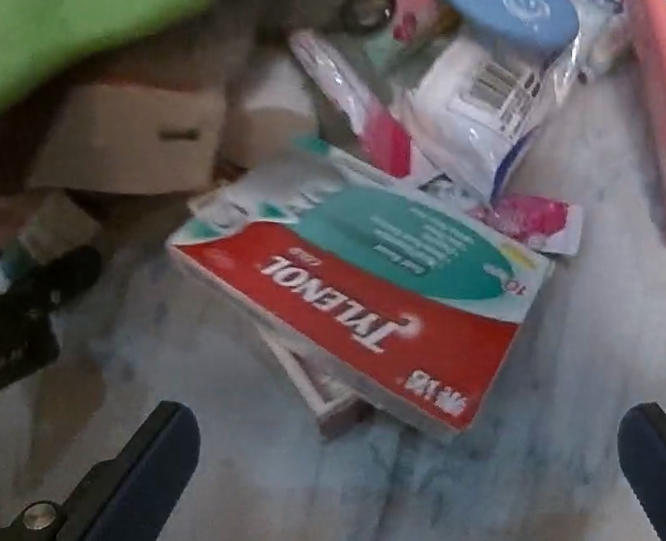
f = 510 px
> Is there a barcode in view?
Yes, on a white package
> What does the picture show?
A medicine box lies on a pale, marbled surface among a clutter of packets and other items, with dark gripper fingers at the lower edges.
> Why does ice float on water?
Ice is less dense than liquid water because water expands as it freezes.
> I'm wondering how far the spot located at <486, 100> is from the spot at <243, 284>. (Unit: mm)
114
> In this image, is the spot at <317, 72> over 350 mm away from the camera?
No
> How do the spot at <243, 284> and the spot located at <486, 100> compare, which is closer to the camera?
spot at <243, 284>
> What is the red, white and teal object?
A Tylenol box
